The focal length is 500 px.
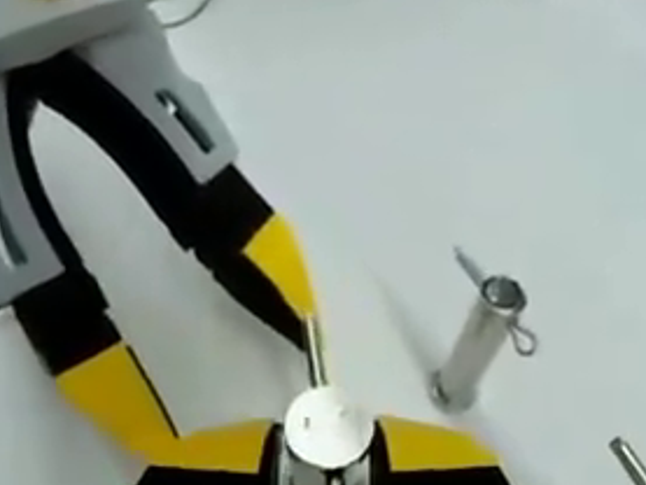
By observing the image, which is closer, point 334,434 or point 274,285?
point 334,434

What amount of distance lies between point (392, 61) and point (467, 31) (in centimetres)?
9.1

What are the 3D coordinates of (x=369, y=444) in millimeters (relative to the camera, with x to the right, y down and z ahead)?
(10, 45, 104)

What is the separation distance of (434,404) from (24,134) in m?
0.159

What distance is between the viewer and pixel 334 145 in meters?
0.263

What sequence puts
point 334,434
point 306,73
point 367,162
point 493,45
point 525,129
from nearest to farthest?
point 334,434 < point 367,162 < point 525,129 < point 306,73 < point 493,45

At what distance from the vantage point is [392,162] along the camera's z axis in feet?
0.835

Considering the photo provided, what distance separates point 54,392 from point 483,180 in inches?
8.77

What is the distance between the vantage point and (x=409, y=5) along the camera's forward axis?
15.50 inches

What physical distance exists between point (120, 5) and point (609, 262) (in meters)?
0.227

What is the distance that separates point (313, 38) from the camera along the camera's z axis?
13.74 inches

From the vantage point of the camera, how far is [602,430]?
157mm

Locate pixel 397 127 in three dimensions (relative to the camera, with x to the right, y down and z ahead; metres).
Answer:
(0.043, -0.065, 0.275)

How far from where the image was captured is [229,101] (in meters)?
0.292

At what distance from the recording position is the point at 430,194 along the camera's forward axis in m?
0.239

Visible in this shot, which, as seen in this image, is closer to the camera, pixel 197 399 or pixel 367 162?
pixel 197 399

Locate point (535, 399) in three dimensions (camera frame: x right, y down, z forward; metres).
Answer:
(0.079, 0.060, 0.168)

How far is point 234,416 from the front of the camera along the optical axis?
0.166 m

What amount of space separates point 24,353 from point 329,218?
0.149 m

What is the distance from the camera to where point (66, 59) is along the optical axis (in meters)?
0.126

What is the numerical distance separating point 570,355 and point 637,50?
347mm

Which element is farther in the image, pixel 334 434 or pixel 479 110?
pixel 479 110

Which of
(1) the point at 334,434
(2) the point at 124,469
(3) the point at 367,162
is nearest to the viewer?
(1) the point at 334,434
